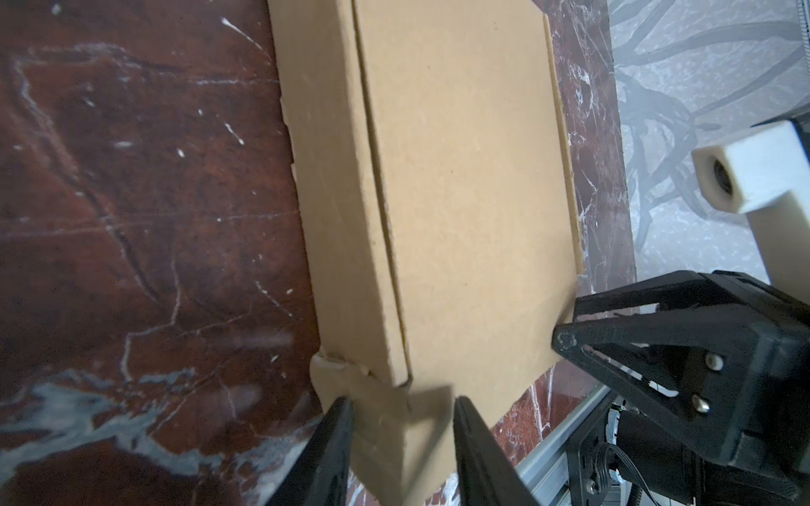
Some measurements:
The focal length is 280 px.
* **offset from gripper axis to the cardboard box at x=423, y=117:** right 0.7 centimetres; up 8.2 centimetres
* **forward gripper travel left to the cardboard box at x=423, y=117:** 4.4 centimetres
